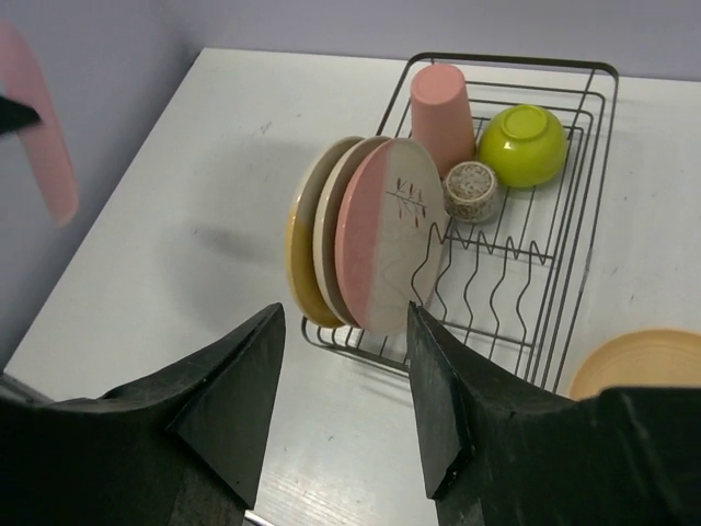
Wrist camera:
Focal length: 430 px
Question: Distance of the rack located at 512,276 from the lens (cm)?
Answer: 52 cm from the camera.

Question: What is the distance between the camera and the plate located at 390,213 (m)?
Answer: 0.44 m, roughly.

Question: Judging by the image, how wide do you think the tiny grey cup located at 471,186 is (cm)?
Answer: About 6 cm across.

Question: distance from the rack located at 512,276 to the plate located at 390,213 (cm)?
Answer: About 19 cm, straight-line.

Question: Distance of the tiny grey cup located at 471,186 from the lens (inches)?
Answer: About 21 in.

